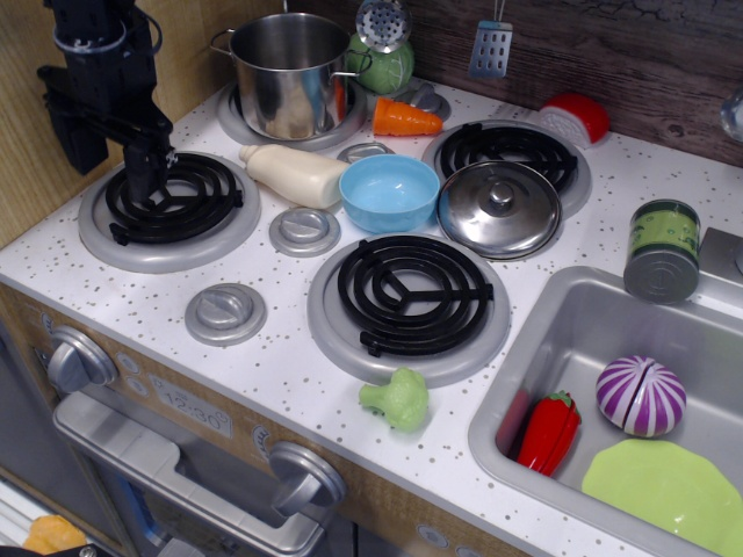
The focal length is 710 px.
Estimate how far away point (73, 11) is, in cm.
37.7
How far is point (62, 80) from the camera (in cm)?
43.7
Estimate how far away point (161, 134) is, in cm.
41.7
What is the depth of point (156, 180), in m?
0.467
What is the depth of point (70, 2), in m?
0.374
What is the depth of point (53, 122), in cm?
44.8
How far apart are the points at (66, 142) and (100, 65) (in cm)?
8.1
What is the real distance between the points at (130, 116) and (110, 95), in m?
0.016
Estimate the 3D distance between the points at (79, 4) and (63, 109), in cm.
8.9
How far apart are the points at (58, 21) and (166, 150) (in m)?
0.090
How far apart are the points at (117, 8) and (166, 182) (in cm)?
12.2
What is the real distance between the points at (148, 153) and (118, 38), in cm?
6.9
